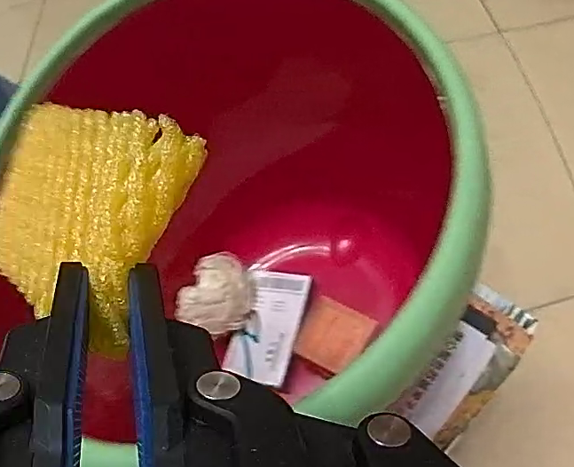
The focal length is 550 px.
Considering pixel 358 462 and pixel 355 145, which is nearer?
pixel 358 462

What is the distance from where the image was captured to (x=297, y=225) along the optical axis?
441mm

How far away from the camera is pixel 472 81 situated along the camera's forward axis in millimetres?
882

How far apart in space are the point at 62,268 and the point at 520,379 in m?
0.664

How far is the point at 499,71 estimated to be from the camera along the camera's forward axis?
2.891ft

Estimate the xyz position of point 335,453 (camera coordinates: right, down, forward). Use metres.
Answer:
(0.009, 0.033, 0.079)

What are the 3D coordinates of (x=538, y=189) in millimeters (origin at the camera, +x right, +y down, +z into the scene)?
(387, -47, 766)

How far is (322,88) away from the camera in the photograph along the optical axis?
308mm

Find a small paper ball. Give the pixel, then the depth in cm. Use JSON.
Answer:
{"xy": [217, 294], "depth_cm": 40.2}

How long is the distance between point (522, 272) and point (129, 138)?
69.2 cm

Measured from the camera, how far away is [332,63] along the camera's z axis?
0.284 metres

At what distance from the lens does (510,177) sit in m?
0.783

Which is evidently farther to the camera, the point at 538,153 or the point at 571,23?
the point at 571,23

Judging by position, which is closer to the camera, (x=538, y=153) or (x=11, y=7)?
(x=538, y=153)

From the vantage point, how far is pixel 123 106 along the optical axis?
1.001 feet

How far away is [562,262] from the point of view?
0.706 m

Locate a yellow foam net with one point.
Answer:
(93, 196)

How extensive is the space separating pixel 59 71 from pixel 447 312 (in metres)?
0.232
